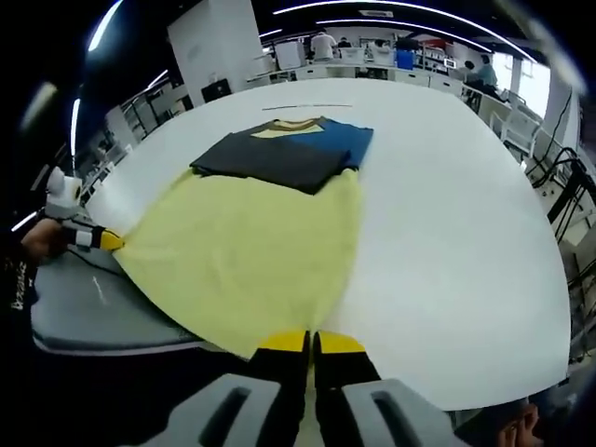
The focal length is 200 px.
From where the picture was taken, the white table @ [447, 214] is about 7.0 inches away.
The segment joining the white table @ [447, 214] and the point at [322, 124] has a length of 11.1 inches.
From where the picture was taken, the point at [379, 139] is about 11.3 inches away.
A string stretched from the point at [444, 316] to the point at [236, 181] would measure 11.9 inches.
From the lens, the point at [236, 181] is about 10.6 inches away.
